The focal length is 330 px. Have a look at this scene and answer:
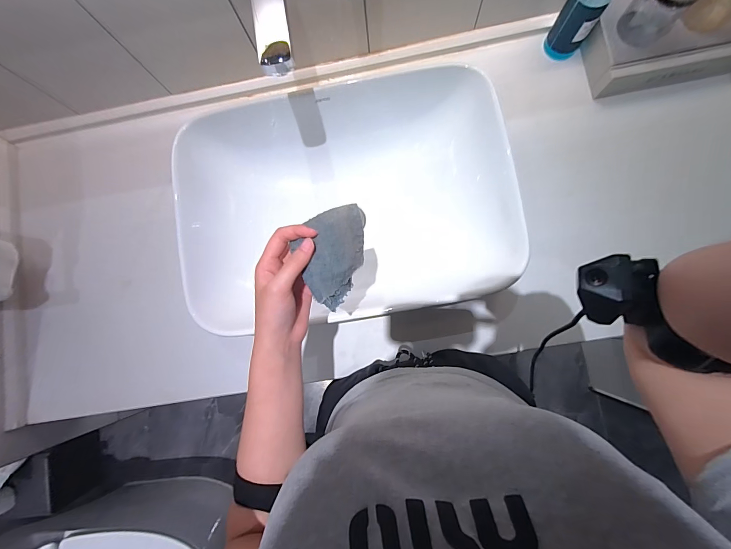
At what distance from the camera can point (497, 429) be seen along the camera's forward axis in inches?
8.14

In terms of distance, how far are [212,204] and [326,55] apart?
0.351 meters

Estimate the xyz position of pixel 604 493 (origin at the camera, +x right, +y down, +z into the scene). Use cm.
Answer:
(12.0, 10.9, 16.6)

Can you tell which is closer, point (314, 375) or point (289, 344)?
point (289, 344)

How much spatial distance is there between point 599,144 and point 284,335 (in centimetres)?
65.9

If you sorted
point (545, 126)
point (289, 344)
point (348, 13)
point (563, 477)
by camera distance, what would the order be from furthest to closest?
point (545, 126)
point (348, 13)
point (289, 344)
point (563, 477)

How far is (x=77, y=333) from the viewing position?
0.666 meters

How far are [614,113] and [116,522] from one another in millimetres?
2005

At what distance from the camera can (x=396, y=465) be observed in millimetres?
194

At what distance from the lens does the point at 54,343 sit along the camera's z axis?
2.175 feet

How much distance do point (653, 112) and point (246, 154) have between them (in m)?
0.724

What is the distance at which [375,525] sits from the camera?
0.554 ft

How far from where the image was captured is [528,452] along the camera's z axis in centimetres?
18.6

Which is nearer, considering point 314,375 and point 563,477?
point 563,477

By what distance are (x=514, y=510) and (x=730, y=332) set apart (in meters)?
0.135

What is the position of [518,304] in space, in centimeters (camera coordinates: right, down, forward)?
(27.7, 5.4, 60.0)

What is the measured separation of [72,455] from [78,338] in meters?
0.333

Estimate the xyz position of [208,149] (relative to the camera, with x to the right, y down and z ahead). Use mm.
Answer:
(-262, -209, 554)

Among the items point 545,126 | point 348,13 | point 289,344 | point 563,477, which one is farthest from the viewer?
point 545,126

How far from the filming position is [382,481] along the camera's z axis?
0.611 feet

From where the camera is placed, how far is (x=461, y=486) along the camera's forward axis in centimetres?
17.8

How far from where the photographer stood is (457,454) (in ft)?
0.639

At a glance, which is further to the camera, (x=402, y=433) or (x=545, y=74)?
(x=545, y=74)
